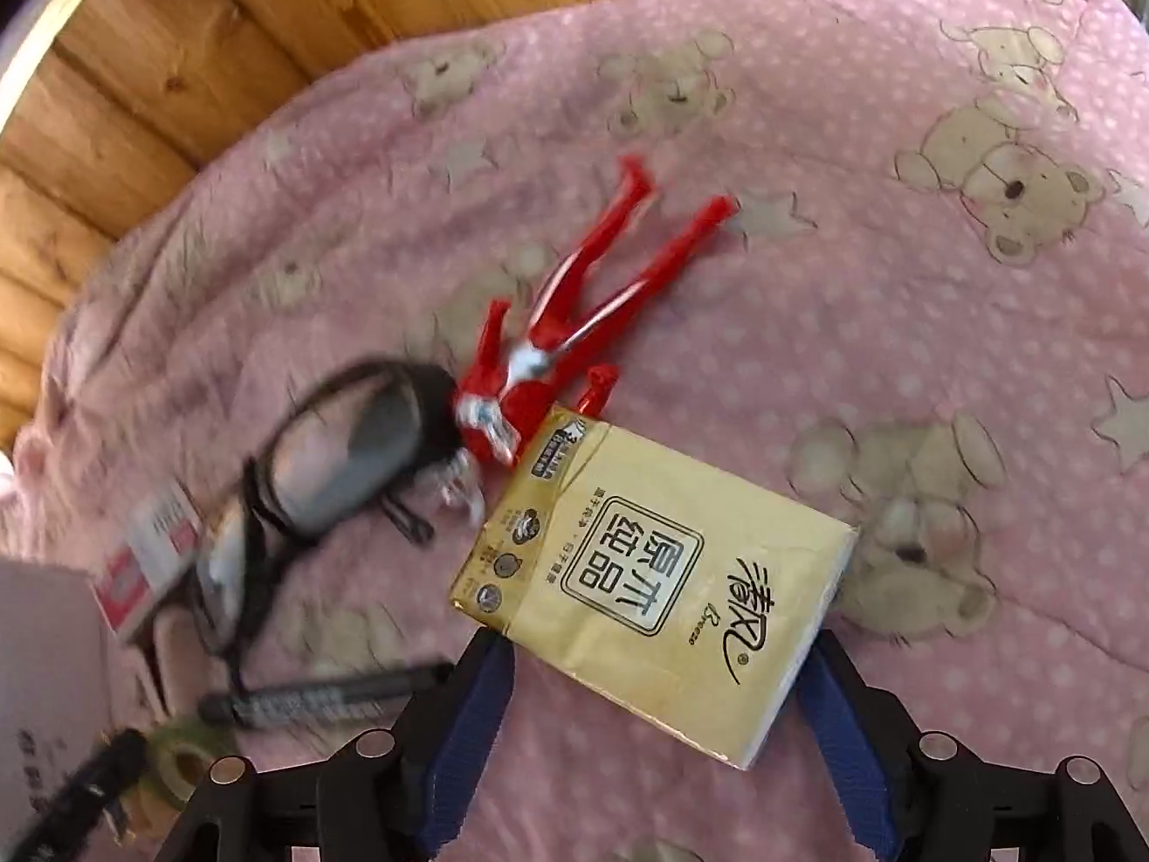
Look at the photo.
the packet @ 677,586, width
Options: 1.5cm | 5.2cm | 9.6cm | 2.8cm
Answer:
5.2cm
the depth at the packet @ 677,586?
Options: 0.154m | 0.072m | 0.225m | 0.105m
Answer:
0.105m
